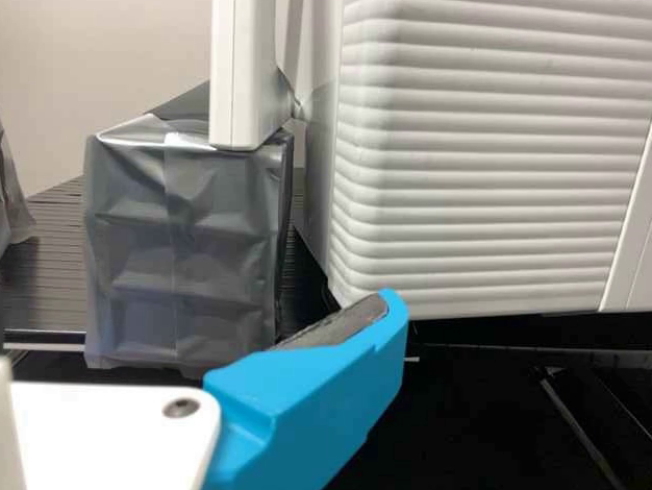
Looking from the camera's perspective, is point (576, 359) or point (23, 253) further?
point (23, 253)

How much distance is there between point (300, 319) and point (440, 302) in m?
0.10

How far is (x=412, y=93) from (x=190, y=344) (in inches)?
6.27

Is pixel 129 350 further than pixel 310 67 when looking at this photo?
No

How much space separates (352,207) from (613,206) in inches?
4.58

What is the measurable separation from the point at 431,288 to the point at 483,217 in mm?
38

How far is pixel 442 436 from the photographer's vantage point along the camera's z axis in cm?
42.4

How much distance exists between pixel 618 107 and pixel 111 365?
263mm

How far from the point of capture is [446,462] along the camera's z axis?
0.40 meters

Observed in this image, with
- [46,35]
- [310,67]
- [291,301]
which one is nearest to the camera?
[310,67]

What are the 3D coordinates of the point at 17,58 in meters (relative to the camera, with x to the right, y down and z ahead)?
(-0.501, -0.303, 0.747)

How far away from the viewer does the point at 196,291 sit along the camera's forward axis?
0.22m

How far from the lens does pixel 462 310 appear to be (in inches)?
8.09

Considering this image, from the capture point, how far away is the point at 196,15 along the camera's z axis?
711 millimetres

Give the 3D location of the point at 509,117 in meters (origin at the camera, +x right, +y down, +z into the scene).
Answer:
(0.073, -0.051, 0.181)

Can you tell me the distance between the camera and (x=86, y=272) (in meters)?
0.22

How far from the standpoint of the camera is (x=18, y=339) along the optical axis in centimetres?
26.3

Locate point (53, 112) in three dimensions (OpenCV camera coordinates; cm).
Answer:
(-45.7, -22.3, 77.3)

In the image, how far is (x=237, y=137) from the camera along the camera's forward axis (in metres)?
0.18

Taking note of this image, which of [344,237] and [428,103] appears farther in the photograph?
[344,237]

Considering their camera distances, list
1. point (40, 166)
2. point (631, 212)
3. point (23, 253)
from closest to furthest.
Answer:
point (631, 212) → point (23, 253) → point (40, 166)

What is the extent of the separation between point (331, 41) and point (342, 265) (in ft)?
0.34

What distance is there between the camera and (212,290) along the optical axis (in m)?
0.22
